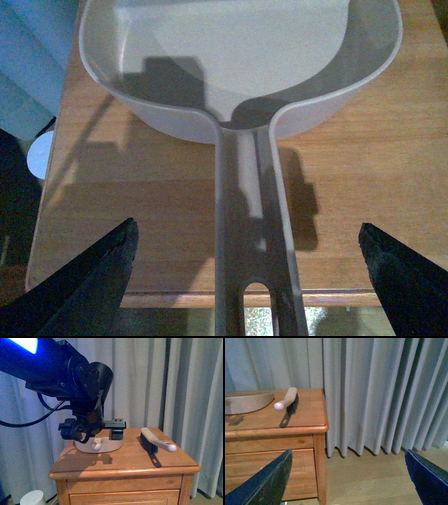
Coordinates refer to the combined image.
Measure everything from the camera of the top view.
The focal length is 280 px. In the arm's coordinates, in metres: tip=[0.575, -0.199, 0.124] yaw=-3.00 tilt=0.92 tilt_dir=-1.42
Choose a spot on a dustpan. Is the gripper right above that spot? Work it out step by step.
Dustpan: at (231, 56)
Going straight down, the gripper lands at: (243, 240)
Gap right in the picture ~ -0.003 m
Gap up in the picture ~ 0.160 m
Picture right, in the arm's axes = (cos(yaw), sin(yaw)) = (cos(-3.00), sin(-3.00)) = (-0.990, -0.141)
Picture up, in the arm's axes = (-sin(yaw), cos(yaw)) = (0.141, -0.990)
Move = gap right * picture right + gap up * picture up = -0.003 * (-0.990, -0.141) + 0.160 * (0.141, -0.990) = (0.026, -0.158) m
Target = tip + move = (0.575, -0.199) + (0.026, -0.158) = (0.601, -0.357) m
Distance to move = sqrt(0.026**2 + (-0.158)**2) = 0.160 m
Lined up (within 0.02 m)? 0.160 >= 0.02, so no
